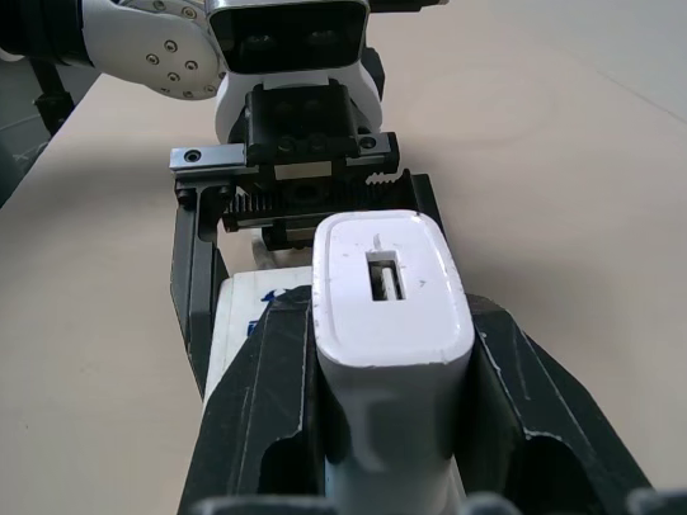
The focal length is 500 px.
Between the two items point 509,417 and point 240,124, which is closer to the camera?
point 509,417

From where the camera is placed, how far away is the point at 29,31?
21.8 cm

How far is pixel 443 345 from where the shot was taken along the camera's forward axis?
68 mm

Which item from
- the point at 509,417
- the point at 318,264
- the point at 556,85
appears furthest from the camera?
the point at 556,85

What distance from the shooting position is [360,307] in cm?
7.2

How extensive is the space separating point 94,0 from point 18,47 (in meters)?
0.046

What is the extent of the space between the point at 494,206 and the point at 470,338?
0.167 m

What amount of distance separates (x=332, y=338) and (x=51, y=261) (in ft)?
0.607

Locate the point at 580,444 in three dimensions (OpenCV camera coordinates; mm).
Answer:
(28, 22, 59)

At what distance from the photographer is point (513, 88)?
327 millimetres

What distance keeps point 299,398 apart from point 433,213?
0.101 meters

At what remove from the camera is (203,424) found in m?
0.060

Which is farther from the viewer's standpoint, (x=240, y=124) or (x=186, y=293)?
(x=240, y=124)

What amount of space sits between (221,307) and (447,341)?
67 millimetres

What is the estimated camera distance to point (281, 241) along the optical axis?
178 millimetres

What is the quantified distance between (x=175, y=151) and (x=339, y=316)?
101 millimetres

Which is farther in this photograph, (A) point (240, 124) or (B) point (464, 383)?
(A) point (240, 124)

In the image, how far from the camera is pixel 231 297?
12.0cm

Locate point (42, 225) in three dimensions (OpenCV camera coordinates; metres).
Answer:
(-0.140, -0.015, 0.230)

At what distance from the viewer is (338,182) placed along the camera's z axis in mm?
162

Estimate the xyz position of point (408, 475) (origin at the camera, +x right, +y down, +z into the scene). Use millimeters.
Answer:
(10, 34, 79)

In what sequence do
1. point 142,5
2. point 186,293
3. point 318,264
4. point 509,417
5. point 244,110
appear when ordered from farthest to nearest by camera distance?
point 142,5 > point 244,110 > point 186,293 > point 318,264 > point 509,417

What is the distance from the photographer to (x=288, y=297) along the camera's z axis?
90 millimetres
